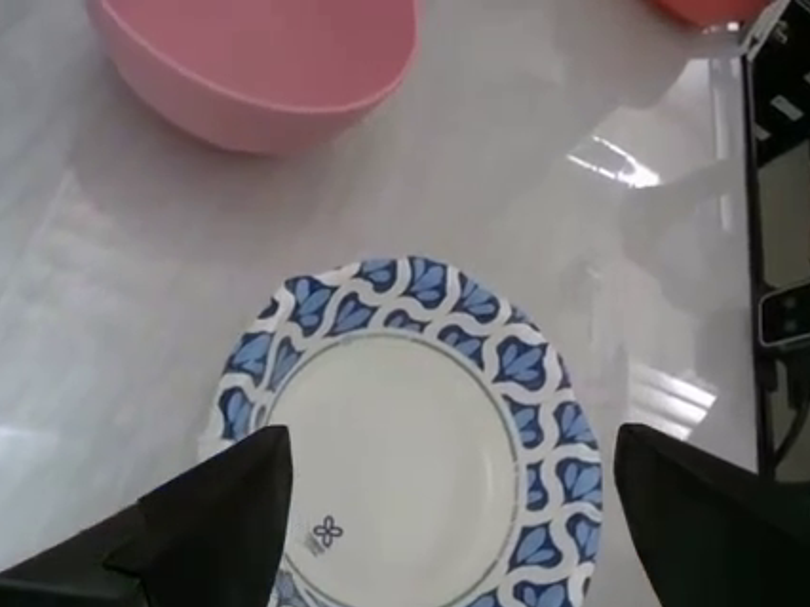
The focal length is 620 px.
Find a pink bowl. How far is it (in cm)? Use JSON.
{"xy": [263, 73], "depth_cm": 31.5}
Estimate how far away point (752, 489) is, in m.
0.078
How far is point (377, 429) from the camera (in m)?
0.283
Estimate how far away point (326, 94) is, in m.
0.317
